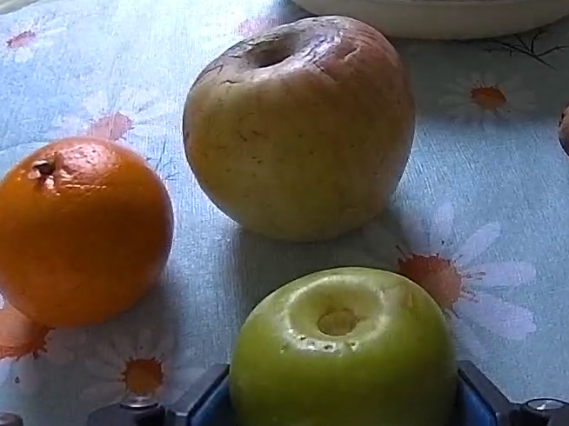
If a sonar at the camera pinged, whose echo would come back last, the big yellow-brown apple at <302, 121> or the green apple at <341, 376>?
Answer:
the big yellow-brown apple
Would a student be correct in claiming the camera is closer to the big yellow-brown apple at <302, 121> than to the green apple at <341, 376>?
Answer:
no
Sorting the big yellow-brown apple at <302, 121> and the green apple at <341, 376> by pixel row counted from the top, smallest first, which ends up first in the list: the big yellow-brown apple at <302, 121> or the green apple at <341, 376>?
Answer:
the big yellow-brown apple
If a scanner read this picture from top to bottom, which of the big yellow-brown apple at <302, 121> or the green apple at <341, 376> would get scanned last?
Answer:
the green apple
